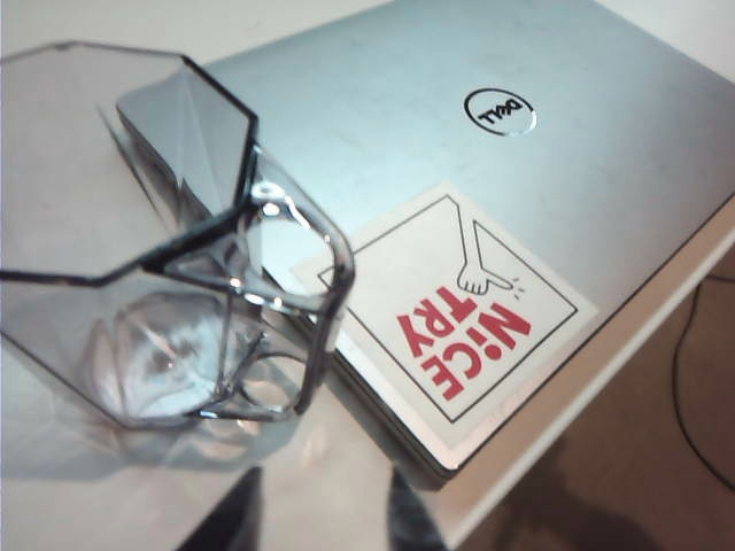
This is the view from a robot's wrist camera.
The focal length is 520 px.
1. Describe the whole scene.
A clear, angular cup with a handle stands on a pale table next to a closed silver Dell laptop. The laptop's lid has a white sticker with a hand drawing and the red words "NICE TRY". Beyond the table edge, a dark cable lies on a brownish floor, and two dark gripper tips show at the bottom of the view.
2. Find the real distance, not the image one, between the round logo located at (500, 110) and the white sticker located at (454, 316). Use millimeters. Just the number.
139
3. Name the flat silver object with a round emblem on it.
It is a closed Dell laptop.
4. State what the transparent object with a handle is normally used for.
It is normally used for holding a drink or other liquid.
